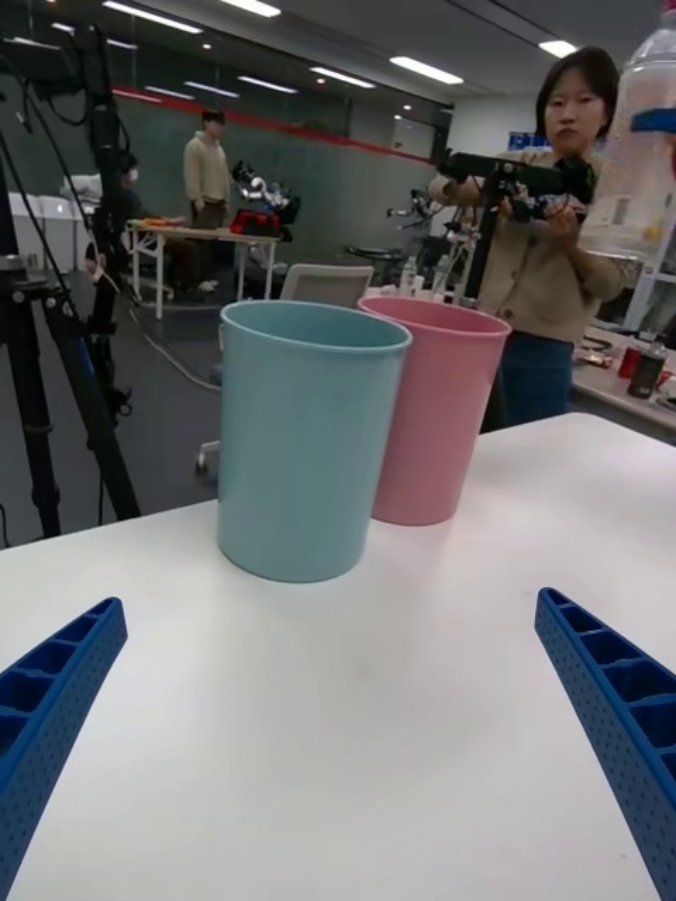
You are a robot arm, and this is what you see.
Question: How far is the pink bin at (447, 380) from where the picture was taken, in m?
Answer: roughly 0.507 meters

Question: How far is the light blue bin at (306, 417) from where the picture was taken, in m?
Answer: roughly 0.393 meters

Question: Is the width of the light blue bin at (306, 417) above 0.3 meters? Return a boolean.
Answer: false

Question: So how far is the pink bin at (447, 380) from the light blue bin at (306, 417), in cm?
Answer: roughly 17.2 centimeters

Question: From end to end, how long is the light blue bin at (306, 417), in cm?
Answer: roughly 25.1 centimeters

